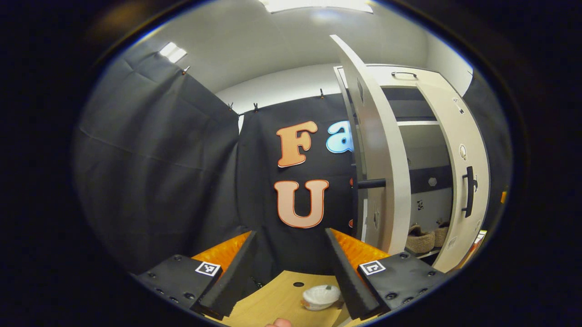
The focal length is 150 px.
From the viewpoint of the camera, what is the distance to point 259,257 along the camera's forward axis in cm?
80.4

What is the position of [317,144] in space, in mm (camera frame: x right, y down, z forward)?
(172, -138, 856)

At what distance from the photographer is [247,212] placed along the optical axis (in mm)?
849

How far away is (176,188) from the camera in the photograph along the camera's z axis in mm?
484

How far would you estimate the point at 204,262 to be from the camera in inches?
2.70

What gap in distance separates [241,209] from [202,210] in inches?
10.72

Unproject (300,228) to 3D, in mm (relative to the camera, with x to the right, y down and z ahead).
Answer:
(71, 442, 807)

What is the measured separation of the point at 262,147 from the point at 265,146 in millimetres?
36

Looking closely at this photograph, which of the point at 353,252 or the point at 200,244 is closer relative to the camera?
the point at 353,252

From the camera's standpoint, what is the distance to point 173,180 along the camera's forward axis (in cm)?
47.2

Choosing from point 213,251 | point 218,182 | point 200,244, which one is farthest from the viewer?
point 218,182

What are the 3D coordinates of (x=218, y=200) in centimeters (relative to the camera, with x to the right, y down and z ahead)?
(-40.8, 23.6, 75.4)

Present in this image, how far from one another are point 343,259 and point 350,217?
0.769 meters

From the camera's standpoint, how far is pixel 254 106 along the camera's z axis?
1132 mm

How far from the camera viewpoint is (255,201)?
88.6 centimetres

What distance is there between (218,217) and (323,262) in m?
0.740

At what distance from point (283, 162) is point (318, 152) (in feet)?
0.745

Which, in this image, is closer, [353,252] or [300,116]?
[353,252]

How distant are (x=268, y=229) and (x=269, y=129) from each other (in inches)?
30.75

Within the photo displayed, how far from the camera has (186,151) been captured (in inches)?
22.01

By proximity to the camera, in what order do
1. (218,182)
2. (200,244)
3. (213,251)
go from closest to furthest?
(213,251) → (200,244) → (218,182)

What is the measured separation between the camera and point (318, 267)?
2.417 feet
